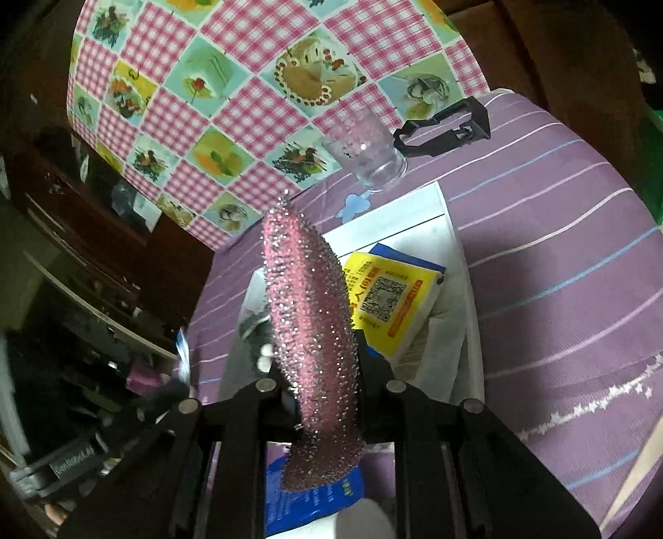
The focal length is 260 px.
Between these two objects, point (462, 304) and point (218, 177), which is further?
point (218, 177)

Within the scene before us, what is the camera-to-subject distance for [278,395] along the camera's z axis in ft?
0.240

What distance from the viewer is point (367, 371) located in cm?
8.3

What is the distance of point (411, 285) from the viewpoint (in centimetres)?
17.2

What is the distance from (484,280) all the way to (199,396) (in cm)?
45.1

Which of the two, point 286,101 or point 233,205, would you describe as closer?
point 286,101

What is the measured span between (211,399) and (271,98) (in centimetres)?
47.7

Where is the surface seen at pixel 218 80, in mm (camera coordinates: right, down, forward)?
(-169, -296, 280)

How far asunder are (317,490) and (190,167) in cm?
56.4

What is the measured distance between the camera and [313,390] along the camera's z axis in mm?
65

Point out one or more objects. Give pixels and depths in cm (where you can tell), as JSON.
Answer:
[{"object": "yellow printed soft packet", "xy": [385, 299], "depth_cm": 18.2}, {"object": "purple striped bedsheet", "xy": [559, 231]}, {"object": "clear drinking glass", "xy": [368, 153]}, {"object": "pink glittery scouring sponge", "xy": [311, 331], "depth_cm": 6.7}, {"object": "blue packet", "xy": [314, 498]}, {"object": "black plastic clip", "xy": [448, 128]}]

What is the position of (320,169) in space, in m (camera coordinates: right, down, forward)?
(-0.015, -0.201, 0.465)

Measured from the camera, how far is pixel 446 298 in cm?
17.6

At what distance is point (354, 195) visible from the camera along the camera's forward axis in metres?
0.366

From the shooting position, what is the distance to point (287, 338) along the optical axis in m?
0.068

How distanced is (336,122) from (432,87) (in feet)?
0.562

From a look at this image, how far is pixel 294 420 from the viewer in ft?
0.216

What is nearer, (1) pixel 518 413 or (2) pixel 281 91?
(1) pixel 518 413
